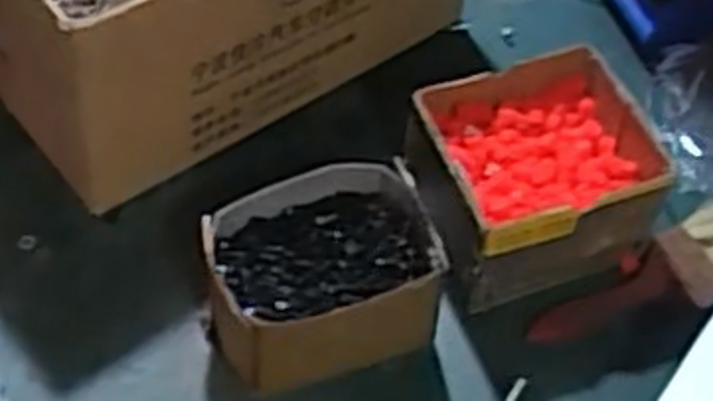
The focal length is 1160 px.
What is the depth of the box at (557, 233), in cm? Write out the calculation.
Opposite edges: (427, 207), (654, 133)
Physical span ≈ 17.3 cm
Apparent span = √((654 − 427)² + (207 − 133)²) = 239 px
Distance = focal length × physical span ÷ apparent span = 1160 × 17.3 ÷ 239 = 84.0 cm
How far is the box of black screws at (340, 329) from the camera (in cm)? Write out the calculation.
Opposite edges: (210, 316), (441, 240)
Physical span ≈ 16.5 cm
Apparent span = √((441 − 210)² + (316 − 240)²) = 243 px
Distance = focal length × physical span ÷ apparent span = 1160 × 16.5 ÷ 243 = 78.8 cm
